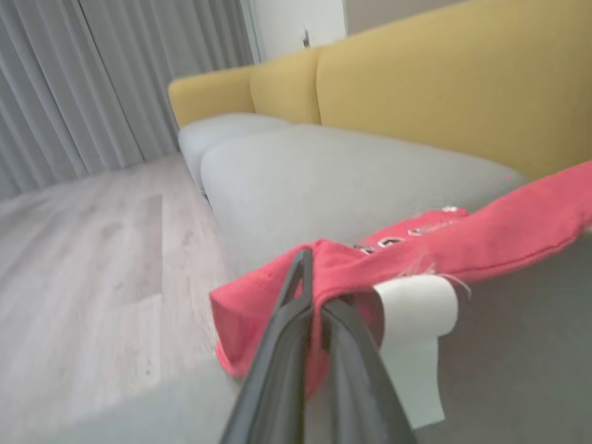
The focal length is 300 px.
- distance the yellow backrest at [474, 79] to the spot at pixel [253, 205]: 585 mm
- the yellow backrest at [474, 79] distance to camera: 678 mm
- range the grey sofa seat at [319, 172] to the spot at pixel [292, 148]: 277 mm
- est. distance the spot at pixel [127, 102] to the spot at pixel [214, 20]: 1201 mm
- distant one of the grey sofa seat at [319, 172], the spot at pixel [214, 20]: the spot at pixel [214, 20]
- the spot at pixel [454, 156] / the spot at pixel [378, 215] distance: 335 mm
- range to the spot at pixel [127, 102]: 3077 mm
